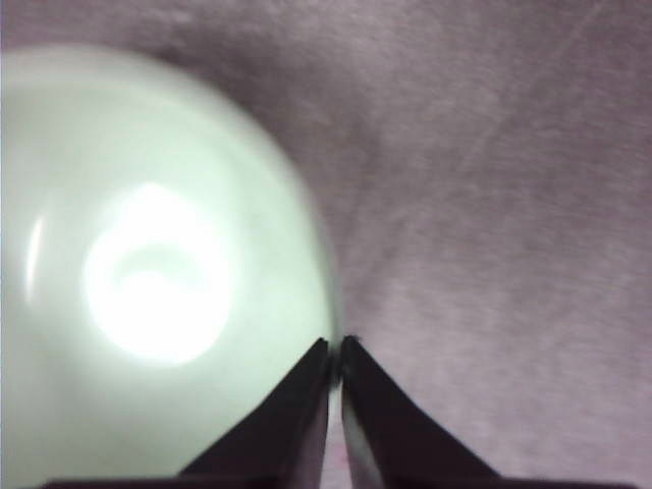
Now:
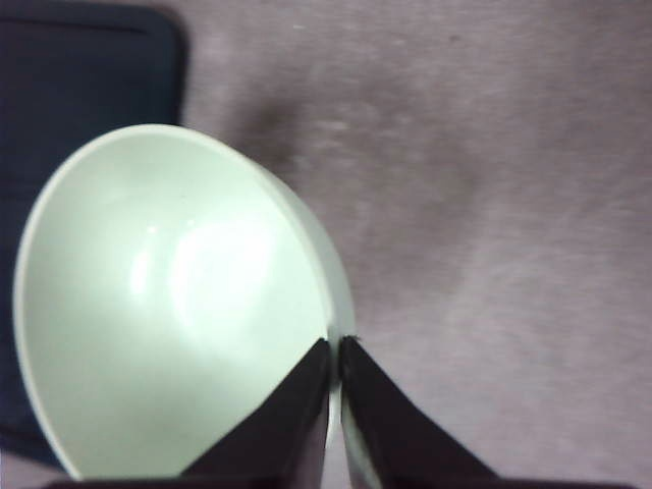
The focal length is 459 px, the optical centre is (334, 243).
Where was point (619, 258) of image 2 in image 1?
[546, 191]
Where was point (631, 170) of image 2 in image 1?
[559, 79]
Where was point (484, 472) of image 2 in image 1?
on the gripper
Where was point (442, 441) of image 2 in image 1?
on the gripper
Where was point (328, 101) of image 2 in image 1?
out of view
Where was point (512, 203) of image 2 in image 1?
[418, 124]
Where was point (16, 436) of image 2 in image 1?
out of view
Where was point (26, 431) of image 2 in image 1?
out of view
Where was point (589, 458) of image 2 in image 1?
[515, 441]
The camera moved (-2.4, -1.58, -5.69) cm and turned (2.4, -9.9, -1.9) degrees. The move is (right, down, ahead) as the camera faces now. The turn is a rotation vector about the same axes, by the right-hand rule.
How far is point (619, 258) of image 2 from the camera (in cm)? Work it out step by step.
In image 1: (546, 191)
Lens distortion: small
Corrected for the turn = (546, 191) rotated by (-2.4, 9.9, 1.9) degrees = (652, 215)
Shift in y = 215 - 258 = -43 px
Pixels from centre = 215 - 243 = -28 px
Depth = (focal length × move down - pixels from centre × move ahead) / shift = (459 × (-1.58) - (-28) × (-5.69)) / (-43) = (-725.22 - 159.32) / (-43) = -884.54 / (-43) = 20.6 cm
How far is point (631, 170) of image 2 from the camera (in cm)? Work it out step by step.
In image 1: (559, 79)
Lens distortion: small
Corrected for the turn = (559, 79) rotated by (-2.4, 9.9, 1.9) degrees = (669, 93)
Shift in y = 93 - 170 = -77 px
Pixels from centre = 93 - 243 = -150 px
Depth = (focal length × move down - pixels from centre × move ahead) / shift = (459 × (-1.58) - (-150) × (-5.69)) / (-77) = (-725.22 - 853.5) / (-77) = -1578.72 / (-77) = 20.5 cm
